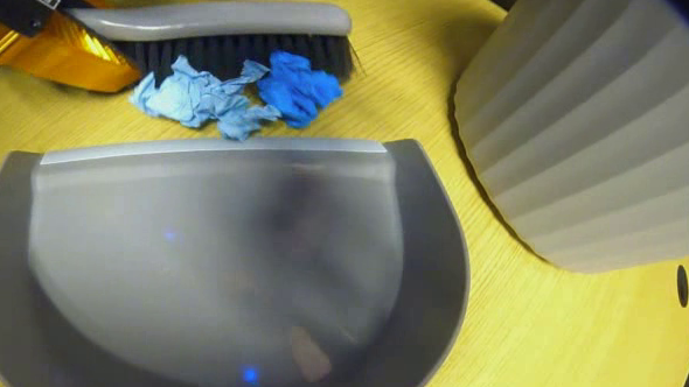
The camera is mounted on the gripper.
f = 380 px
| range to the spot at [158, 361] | 124 mm |
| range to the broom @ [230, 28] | 171 mm |
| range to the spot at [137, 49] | 164 mm |
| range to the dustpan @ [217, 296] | 147 mm |
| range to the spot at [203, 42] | 176 mm |
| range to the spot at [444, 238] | 169 mm |
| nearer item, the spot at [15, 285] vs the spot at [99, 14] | the spot at [15, 285] |
